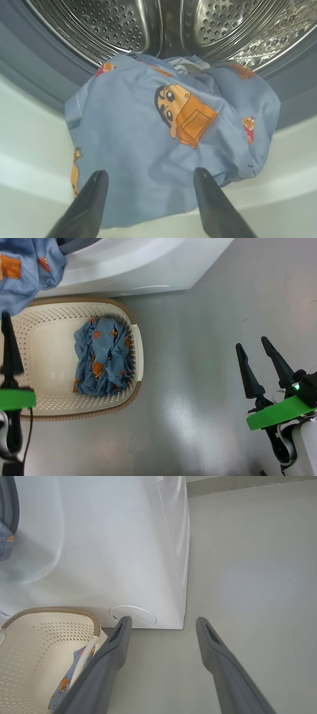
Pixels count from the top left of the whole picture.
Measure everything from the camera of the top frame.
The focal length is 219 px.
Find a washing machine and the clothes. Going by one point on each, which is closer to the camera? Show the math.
Washing machine: pixel (315, 168), depth ≈ 20.2 cm
Clothes: pixel (165, 141), depth ≈ 13.1 cm
Comparison: 13.1 < 20.2
Closer to the camera: clothes
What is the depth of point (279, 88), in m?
0.186
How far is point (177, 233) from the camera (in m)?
0.256
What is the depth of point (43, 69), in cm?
16.6
